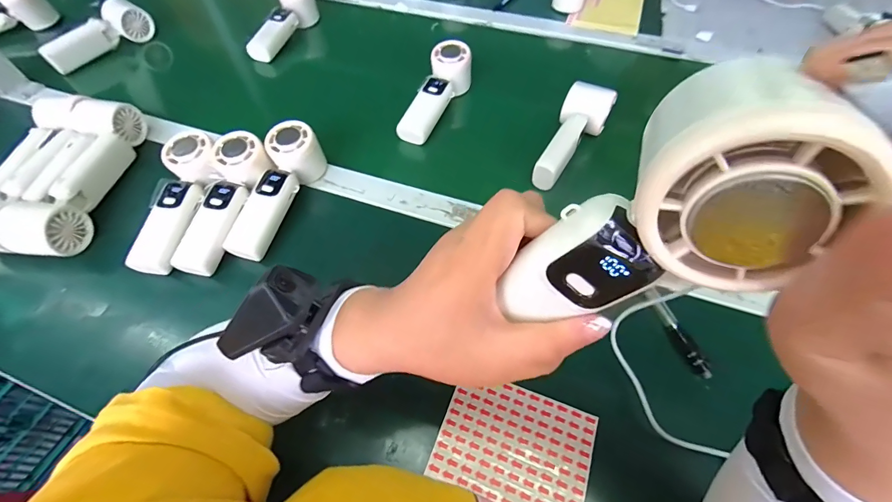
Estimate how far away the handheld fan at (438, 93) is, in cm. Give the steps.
Edges: (463, 41), (415, 145)
Actual span ≈ 15.8 cm
Apparent span = √((463 - 415)² + (145 - 41)²) = 115 px
Focal length ≈ 380 px
Depth = focal length · actual span / apparent span = 380 · 15.8 / 115 = 52.2 cm
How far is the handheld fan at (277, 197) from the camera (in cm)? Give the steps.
Edges: (308, 124), (253, 261)
Actual span ≈ 17.3 cm
Apparent span = √((308 - 253)² + (261 - 124)²) = 148 px
Depth = focal length · actual span / apparent span = 380 · 17.3 / 148 = 44.4 cm
